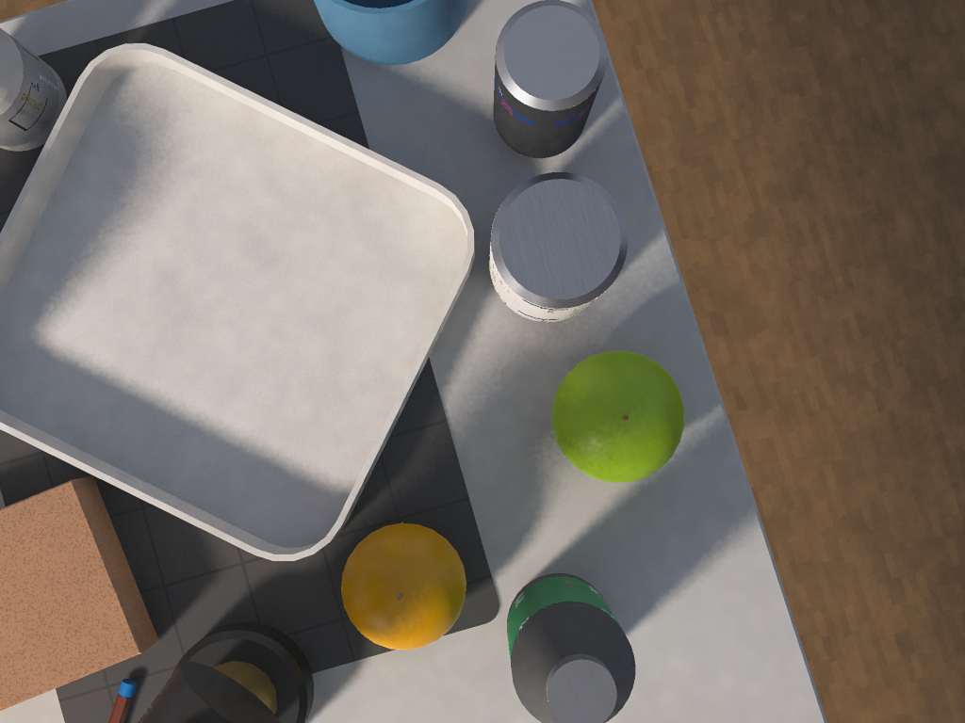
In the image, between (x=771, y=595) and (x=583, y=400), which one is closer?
(x=583, y=400)

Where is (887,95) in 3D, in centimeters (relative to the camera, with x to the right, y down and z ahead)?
(50.0, -32.9, 165.2)

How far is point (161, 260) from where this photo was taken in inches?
29.80

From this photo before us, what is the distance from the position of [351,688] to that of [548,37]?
1.230 feet

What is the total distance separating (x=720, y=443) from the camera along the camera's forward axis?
2.488 ft

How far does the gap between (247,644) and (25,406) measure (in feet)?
0.610

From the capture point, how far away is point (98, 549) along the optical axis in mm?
716

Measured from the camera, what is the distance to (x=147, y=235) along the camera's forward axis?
2.485ft

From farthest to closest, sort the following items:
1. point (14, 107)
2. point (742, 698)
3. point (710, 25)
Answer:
1. point (710, 25)
2. point (742, 698)
3. point (14, 107)

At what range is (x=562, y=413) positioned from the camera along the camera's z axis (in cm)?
70.9

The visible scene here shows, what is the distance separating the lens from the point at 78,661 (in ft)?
2.343

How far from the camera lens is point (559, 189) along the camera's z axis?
0.640 m

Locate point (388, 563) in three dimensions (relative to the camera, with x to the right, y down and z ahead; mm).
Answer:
(-49, 105, 697)

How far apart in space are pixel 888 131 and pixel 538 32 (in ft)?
3.719

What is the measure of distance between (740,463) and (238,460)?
0.930ft

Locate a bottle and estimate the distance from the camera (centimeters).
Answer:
(568, 651), 60.1 centimeters

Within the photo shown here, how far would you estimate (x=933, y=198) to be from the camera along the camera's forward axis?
1.649m
